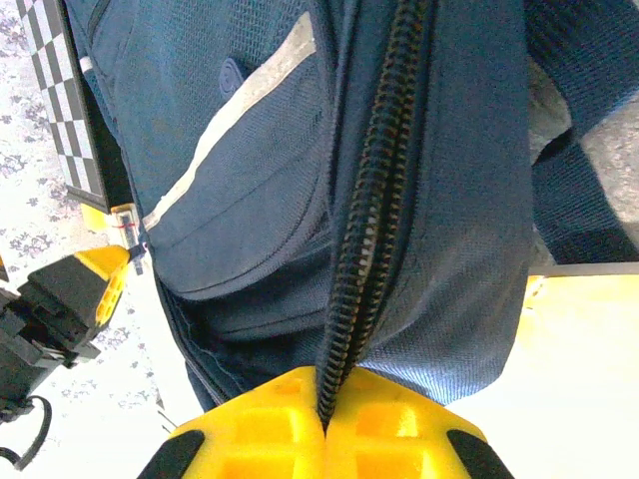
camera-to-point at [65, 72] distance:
15.5 inches
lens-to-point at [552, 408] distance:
6.4 inches
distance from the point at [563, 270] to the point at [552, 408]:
2.7 inches
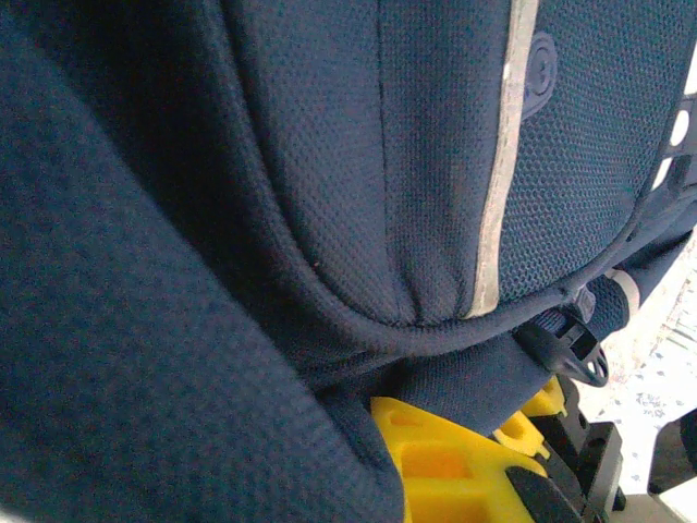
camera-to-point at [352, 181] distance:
2.6 inches
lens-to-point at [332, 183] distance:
2.5 inches
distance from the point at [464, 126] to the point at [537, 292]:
1.8 inches
